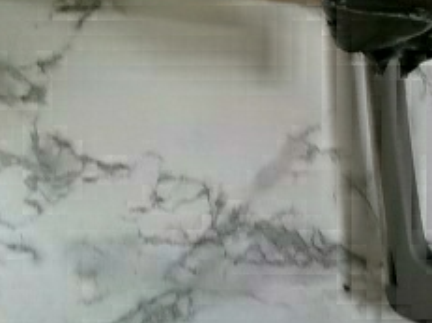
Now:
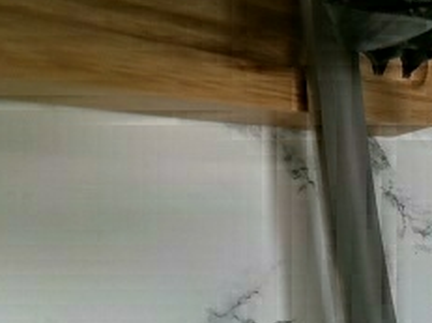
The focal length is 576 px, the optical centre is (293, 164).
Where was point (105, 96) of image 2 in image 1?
out of view
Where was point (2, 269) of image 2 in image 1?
[168, 96]
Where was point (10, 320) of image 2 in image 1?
[173, 127]
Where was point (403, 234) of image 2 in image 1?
[423, 97]
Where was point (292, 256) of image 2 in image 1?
[342, 105]
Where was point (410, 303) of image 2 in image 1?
[425, 147]
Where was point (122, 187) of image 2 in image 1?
[234, 48]
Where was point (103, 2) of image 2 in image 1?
out of view
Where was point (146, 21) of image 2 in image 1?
out of view
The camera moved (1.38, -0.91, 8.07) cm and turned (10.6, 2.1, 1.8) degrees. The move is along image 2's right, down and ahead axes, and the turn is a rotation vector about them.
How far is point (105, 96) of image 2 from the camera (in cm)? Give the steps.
Match in image 1: out of view, so can't triangulate
Depth ≈ 15.0 cm
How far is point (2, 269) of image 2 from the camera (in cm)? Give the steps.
Match in image 1: (168, 96)
Lens distortion: small
Corrected for the turn = (168, 96) rotated by (-10.6, -2.1, -1.8) degrees = (146, 207)
Parallax in x = 146 - 2 = 144 px
Pixels from centre = 146 - 293 = -147 px
Depth = (focal length × move right - pixels from centre × move ahead) / parallax = (576 × 1.38 - (-147) × 8.07) / 144 = (794.88 - (-1186.29)) / 144 = 1981.17 / 144 = 13.8 cm
